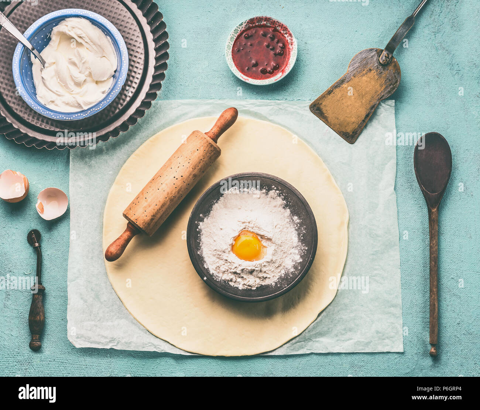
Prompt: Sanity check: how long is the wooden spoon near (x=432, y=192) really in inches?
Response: Roughly 11.8 inches at its longest.

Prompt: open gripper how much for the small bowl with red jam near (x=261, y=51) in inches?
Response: The small bowl with red jam near (x=261, y=51): about 3.8 inches.

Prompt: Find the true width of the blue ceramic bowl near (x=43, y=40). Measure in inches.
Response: Something like 5.8 inches.

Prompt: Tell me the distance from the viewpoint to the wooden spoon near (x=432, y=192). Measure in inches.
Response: Close to 27.1 inches.

